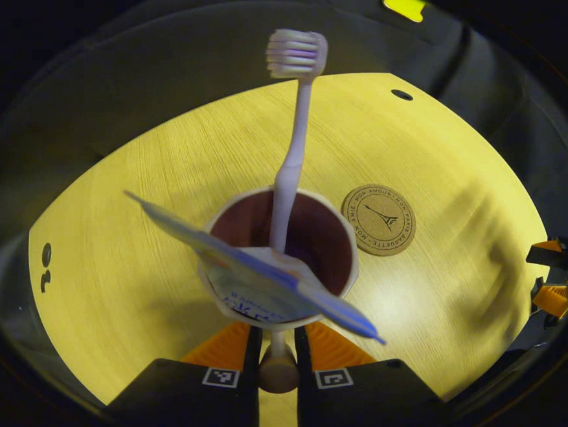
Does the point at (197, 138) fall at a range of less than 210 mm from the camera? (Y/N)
N
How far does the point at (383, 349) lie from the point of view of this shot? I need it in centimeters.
15.3 cm
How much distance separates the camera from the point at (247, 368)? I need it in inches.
2.6 in
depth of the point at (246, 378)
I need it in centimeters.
5.7 cm
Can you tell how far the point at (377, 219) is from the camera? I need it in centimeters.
21.6 cm
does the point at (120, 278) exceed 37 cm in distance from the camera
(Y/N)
N
